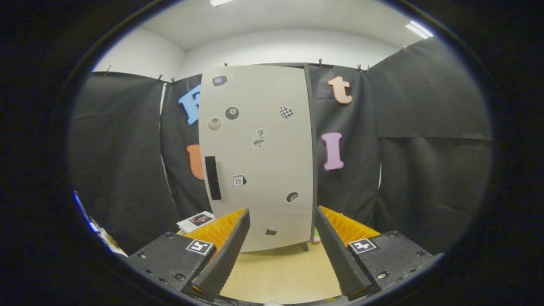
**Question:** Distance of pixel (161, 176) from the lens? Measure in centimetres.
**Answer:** About 89.6 centimetres.

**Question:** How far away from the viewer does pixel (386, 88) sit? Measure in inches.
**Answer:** About 30.2 inches.

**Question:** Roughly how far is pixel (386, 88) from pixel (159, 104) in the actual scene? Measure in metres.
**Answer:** About 1.859 metres.

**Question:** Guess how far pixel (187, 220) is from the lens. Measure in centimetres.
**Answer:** About 69.1 centimetres.

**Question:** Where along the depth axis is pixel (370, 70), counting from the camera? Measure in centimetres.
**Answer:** About 85.3 centimetres.

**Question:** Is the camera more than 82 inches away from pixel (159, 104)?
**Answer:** No.

